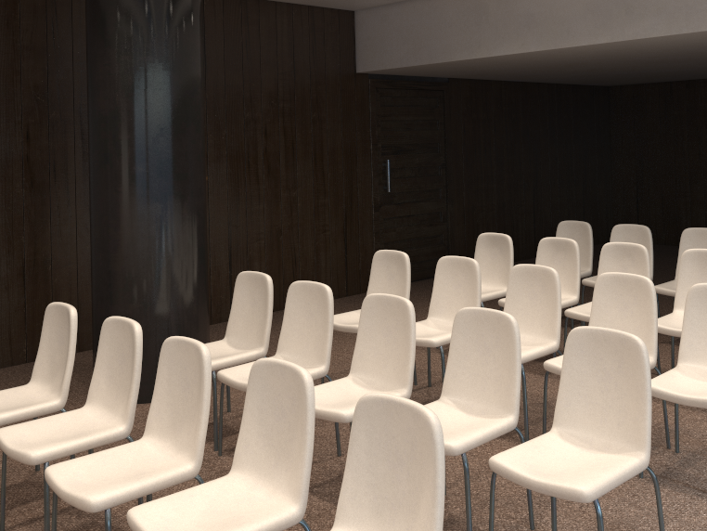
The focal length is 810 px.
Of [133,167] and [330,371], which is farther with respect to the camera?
[330,371]

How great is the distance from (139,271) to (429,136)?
5.12 m

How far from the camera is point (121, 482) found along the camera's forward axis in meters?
3.18

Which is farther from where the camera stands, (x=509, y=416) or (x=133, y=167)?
(x=133, y=167)

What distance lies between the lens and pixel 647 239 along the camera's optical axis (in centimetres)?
693

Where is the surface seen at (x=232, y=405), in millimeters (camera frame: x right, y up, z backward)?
(-781, -885, -5544)

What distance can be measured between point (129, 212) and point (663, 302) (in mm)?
5374

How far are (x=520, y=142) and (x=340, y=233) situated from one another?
136 inches

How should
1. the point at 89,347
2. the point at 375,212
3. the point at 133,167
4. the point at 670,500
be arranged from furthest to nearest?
the point at 375,212, the point at 89,347, the point at 133,167, the point at 670,500

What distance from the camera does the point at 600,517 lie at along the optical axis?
9.63ft

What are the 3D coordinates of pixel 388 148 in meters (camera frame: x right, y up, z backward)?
(0.40, 1.36, -9.38)

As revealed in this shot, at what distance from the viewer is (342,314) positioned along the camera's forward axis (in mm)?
5885

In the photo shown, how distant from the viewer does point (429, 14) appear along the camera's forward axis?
7978mm

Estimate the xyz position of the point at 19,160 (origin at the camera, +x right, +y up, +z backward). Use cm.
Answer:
(-267, 84, -655)

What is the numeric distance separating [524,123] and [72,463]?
886 centimetres

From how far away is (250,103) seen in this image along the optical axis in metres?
7.96

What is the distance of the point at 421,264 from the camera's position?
391 inches

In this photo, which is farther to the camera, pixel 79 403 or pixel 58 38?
pixel 58 38

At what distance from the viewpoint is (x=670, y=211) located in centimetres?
1207

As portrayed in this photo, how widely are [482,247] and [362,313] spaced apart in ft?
8.94

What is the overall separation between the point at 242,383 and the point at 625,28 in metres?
4.32

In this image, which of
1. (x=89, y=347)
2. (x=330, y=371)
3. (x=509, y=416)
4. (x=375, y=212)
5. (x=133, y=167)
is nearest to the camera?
(x=509, y=416)

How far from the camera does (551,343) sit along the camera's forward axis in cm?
484
